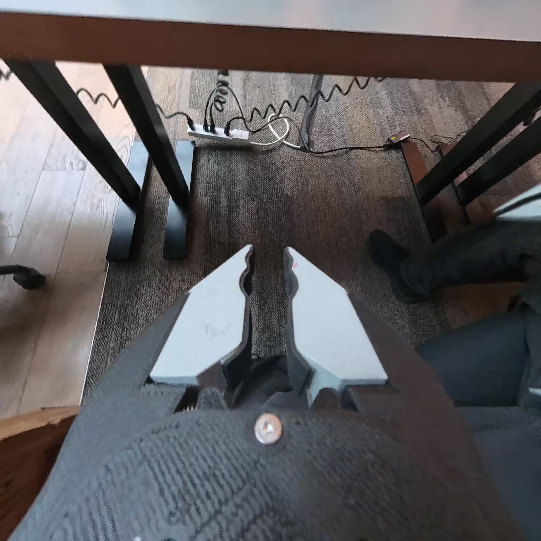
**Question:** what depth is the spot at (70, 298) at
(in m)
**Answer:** I'd say 0.777 metres.

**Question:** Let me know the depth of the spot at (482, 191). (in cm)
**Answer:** About 91.2 centimetres.

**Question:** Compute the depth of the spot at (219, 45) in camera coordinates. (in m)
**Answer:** The spot at (219, 45) sits about 0.194 metres away.

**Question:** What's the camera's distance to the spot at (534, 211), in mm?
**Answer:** I'd estimate 224 millimetres.

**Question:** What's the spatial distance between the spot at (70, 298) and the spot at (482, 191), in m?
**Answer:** My estimate is 1.595 metres.

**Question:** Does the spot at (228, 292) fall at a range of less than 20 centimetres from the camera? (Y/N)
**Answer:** Y.

